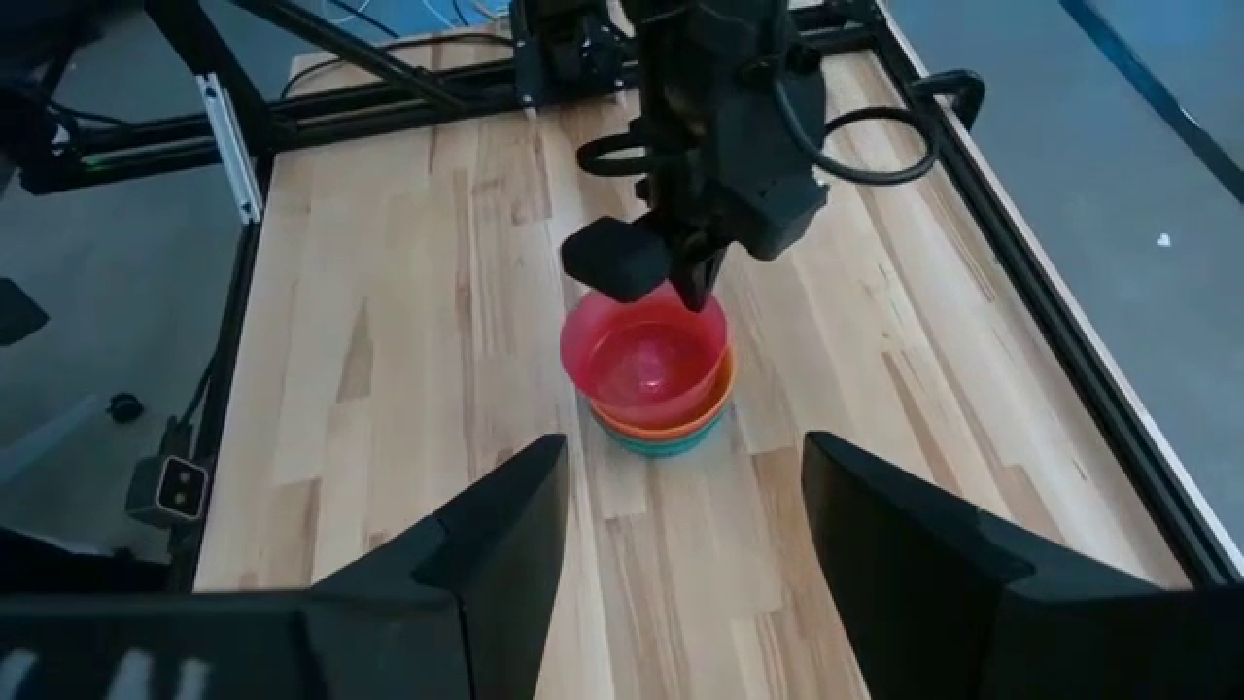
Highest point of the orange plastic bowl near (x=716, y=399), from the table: 6.7 cm
